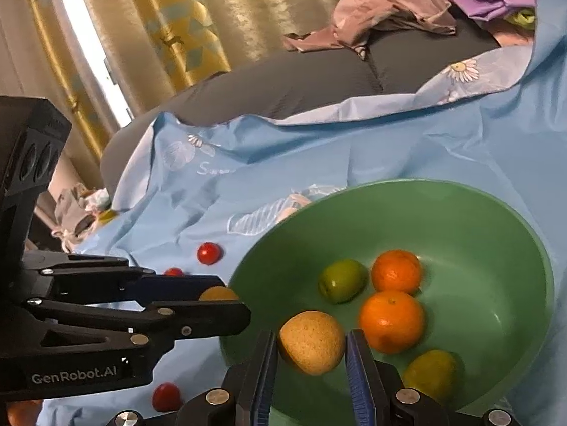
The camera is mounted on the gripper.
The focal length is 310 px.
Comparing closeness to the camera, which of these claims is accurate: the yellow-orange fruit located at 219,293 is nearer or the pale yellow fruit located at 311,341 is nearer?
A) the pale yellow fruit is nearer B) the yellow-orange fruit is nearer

A

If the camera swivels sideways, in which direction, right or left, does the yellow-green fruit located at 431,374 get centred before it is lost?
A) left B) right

B

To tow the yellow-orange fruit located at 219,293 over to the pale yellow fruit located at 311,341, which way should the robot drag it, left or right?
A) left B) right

B

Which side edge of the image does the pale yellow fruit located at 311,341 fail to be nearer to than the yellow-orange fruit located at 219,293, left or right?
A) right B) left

B

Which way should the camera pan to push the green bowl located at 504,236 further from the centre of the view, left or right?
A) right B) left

B

